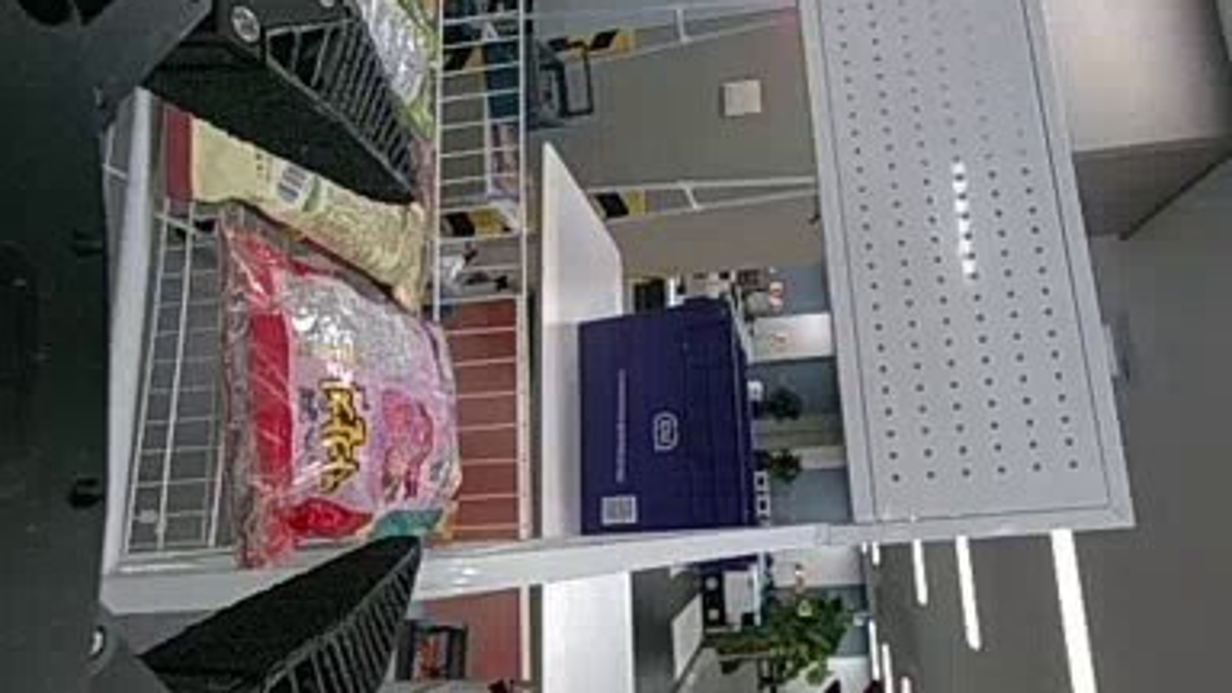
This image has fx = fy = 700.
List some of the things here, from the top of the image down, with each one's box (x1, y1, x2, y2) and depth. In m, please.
- beige snack bag: [167, 109, 430, 314], 0.468 m
- pink snack bag: [221, 221, 462, 568], 0.378 m
- dark blue box: [581, 298, 757, 533], 1.370 m

